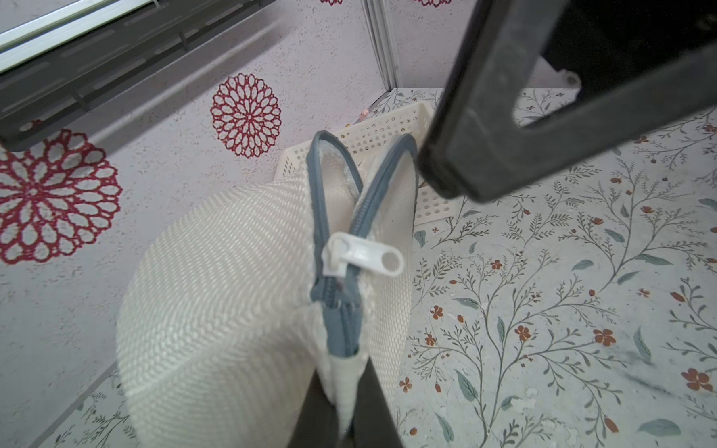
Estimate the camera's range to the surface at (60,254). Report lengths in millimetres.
It's about 430 millimetres away.
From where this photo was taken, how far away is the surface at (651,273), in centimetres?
I'd estimate 32.8 centimetres.
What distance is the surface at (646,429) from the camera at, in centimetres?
About 25.6 centimetres from the camera.
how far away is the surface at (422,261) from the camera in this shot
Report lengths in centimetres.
Approximately 42.6 centimetres.
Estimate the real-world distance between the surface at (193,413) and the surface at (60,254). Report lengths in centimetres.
53.8 centimetres or so.
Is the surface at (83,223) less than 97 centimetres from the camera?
Yes.
